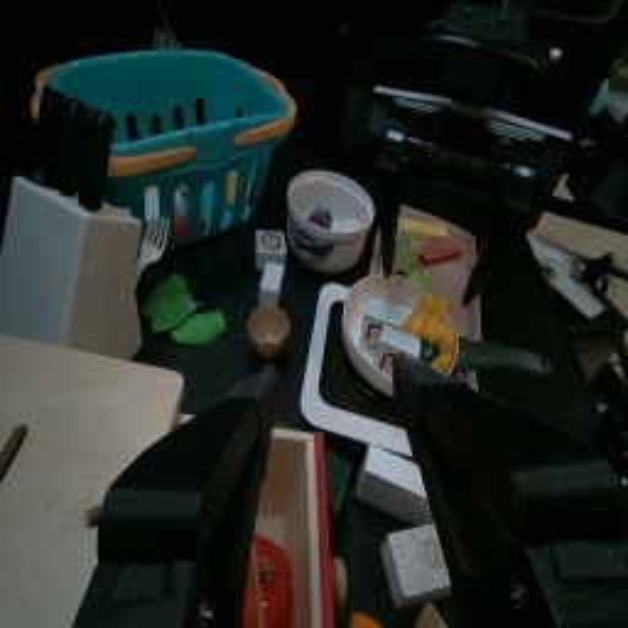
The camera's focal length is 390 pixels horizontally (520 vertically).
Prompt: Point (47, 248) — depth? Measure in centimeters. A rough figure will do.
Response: 28 cm.

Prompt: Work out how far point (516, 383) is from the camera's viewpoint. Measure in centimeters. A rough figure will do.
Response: 42 cm.

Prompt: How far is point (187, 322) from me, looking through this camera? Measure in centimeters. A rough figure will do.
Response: 38 cm.

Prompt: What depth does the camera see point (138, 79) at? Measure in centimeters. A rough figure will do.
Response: 46 cm.

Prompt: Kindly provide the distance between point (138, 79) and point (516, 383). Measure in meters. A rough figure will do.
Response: 0.51 m.

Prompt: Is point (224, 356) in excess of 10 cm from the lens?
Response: Yes.

